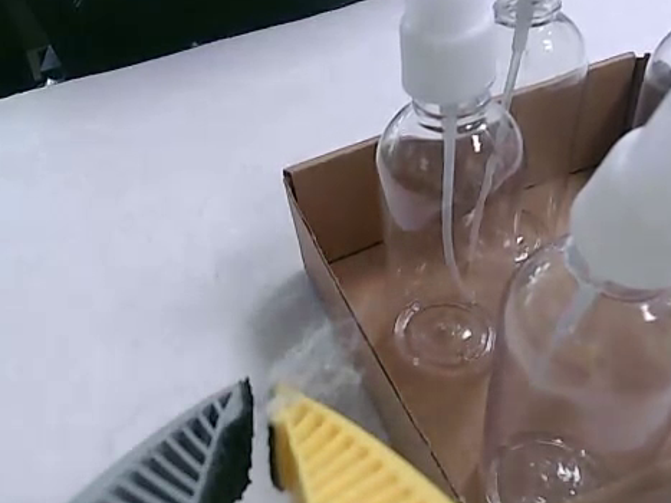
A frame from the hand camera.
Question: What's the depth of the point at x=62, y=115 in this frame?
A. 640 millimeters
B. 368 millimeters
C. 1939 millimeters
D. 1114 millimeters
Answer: B. 368 millimeters

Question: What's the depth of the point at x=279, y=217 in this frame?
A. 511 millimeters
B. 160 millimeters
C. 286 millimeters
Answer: C. 286 millimeters

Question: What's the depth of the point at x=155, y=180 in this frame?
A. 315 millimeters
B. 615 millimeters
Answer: A. 315 millimeters

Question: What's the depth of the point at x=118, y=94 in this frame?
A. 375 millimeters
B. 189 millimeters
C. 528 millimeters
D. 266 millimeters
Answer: A. 375 millimeters

